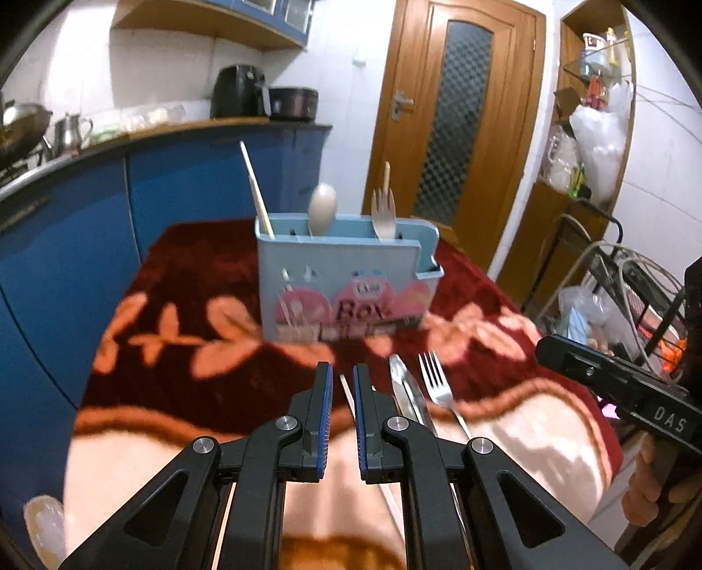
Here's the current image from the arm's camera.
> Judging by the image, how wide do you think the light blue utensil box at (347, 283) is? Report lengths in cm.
For the light blue utensil box at (347, 283), the width is 12.7 cm.
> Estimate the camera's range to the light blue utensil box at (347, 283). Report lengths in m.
The light blue utensil box at (347, 283) appears at a camera distance of 0.240 m.
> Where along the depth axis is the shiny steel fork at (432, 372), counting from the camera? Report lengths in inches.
In camera coordinates, the shiny steel fork at (432, 372) has a depth of 9.8 in.
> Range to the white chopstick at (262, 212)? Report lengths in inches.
The camera is separated from the white chopstick at (262, 212) by 9.0 in.
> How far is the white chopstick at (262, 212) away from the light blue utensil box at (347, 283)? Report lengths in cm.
Going straight from the white chopstick at (262, 212) to the light blue utensil box at (347, 283) covers 10.1 cm.
